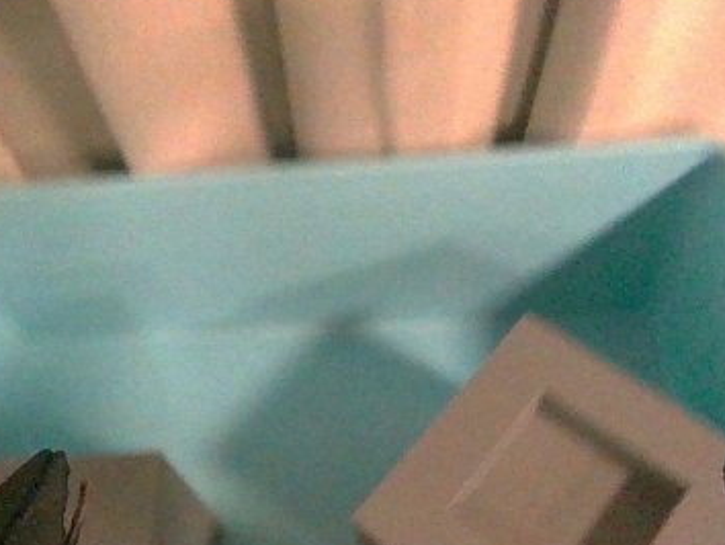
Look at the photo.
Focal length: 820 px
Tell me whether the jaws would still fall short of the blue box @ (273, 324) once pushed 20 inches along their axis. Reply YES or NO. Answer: NO.
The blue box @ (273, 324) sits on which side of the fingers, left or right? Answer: Left.
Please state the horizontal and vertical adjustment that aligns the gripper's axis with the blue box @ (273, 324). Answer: 0.8 inches left, then 5.3 inches down.
